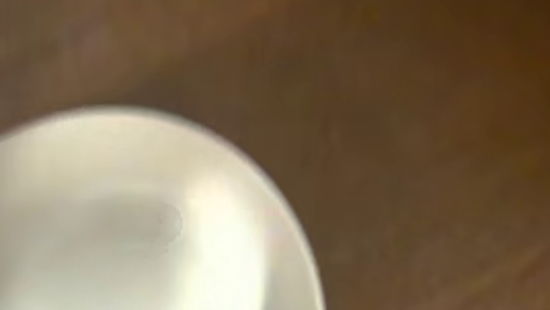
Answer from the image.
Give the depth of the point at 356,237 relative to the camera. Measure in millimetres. around 298 millimetres
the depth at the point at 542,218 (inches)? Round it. around 11 inches
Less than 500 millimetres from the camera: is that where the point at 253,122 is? yes
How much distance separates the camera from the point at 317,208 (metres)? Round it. around 0.31 metres
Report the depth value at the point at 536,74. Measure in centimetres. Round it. around 31 centimetres
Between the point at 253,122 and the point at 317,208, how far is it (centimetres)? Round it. around 5 centimetres
